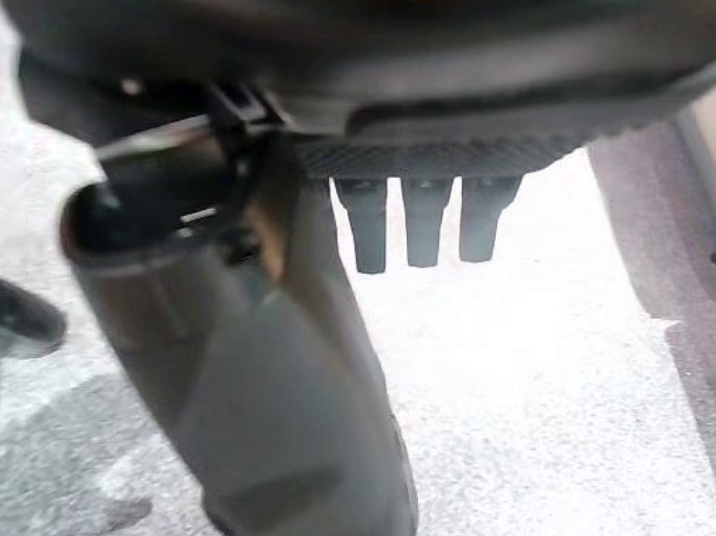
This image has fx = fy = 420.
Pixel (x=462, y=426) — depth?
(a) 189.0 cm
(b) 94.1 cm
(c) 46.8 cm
(c) 46.8 cm
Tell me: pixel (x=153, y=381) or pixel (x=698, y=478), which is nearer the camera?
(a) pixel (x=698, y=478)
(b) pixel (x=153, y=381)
(b) pixel (x=153, y=381)
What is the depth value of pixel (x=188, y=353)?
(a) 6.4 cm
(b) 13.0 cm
(a) 6.4 cm
